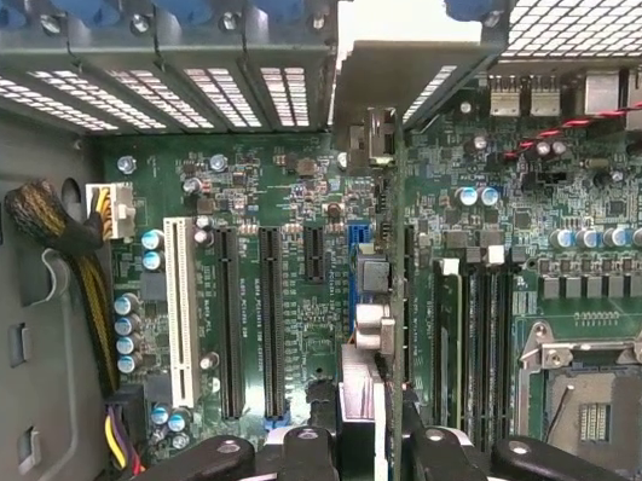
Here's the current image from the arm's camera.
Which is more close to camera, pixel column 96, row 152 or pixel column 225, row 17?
pixel column 225, row 17
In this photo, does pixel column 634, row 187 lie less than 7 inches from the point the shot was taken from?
no
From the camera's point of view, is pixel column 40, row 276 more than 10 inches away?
no
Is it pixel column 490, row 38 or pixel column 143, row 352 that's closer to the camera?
pixel column 490, row 38
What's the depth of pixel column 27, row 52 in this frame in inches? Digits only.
4.5
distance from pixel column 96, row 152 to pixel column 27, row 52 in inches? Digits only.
4.4
